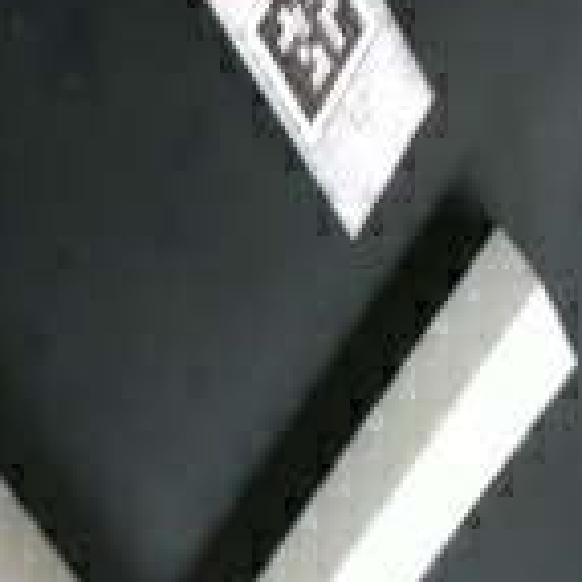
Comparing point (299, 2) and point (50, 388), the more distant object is point (50, 388).
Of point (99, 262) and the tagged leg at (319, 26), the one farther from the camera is point (99, 262).
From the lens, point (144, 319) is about 20 centimeters away.
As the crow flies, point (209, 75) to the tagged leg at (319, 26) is 4 centimeters.
